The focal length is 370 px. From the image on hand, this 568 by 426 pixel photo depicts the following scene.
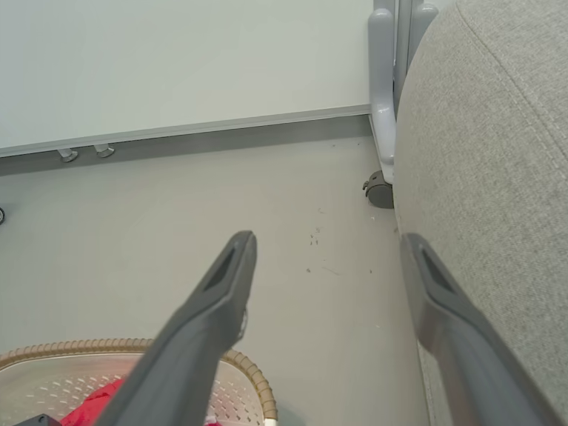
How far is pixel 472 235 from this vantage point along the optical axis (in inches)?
7.21

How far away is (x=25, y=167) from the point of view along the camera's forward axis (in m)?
0.85

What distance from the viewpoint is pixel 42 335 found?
0.54m

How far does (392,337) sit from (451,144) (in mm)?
287

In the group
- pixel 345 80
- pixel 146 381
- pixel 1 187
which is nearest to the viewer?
pixel 146 381

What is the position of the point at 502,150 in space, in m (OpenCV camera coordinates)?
(0.112, -0.032, 0.177)

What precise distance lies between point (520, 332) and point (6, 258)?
2.566 ft

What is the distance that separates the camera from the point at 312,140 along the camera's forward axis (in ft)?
2.40

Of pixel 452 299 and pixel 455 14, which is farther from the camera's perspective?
pixel 455 14

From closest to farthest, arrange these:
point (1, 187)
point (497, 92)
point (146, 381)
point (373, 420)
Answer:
point (146, 381), point (497, 92), point (373, 420), point (1, 187)

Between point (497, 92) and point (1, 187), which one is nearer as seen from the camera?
point (497, 92)

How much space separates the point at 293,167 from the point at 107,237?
348mm

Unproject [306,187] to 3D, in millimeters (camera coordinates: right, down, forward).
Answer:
(41, -46, 642)

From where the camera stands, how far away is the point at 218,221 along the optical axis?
0.63 metres

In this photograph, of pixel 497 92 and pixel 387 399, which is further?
pixel 387 399

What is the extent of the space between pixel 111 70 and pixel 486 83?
2.039 feet

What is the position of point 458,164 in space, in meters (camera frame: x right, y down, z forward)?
(0.104, -0.029, 0.210)

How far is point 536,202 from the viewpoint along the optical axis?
0.489 feet

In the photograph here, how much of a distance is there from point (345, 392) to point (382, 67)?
1.620ft

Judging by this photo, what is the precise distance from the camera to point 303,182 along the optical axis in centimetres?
65.2

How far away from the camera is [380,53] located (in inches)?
22.83

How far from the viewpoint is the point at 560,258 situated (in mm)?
131

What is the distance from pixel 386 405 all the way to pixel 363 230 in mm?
248
